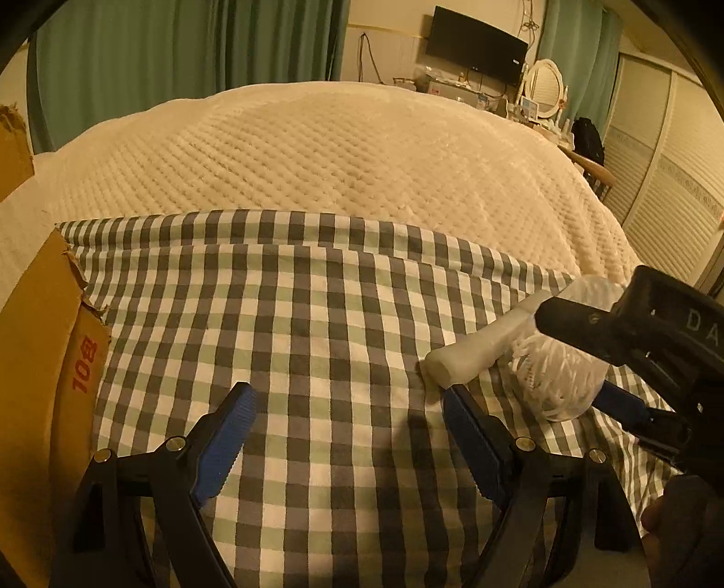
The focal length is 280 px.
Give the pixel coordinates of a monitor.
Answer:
(475, 46)

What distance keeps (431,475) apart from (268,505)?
6.7 cm

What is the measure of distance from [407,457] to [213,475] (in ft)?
0.250

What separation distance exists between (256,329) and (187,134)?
22.2cm

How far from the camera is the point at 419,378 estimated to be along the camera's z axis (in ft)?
0.424

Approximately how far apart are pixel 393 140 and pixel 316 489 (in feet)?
0.845

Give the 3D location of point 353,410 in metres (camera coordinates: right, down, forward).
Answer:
(-0.004, 0.050, 0.113)

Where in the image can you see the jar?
[558,365]

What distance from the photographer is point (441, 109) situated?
0.992ft

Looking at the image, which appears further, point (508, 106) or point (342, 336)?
point (508, 106)

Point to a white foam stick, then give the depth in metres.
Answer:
[475, 351], 0.128 metres

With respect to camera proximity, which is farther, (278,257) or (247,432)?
(278,257)

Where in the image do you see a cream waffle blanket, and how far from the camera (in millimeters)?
(337, 149), 206 millimeters

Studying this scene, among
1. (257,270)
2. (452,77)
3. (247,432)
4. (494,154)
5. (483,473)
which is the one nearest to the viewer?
(483,473)

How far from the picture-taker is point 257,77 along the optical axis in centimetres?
143.6

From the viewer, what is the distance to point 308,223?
16.6 cm

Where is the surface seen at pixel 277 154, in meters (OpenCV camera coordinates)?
(-0.064, -0.109, 0.194)

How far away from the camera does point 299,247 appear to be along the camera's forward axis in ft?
0.529

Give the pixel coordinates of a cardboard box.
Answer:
[43, 365]

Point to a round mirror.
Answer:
[546, 85]

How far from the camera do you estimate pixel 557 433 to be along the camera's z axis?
4.62 inches

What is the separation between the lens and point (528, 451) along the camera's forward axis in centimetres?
6.1

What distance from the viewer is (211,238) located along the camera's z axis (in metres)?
0.157
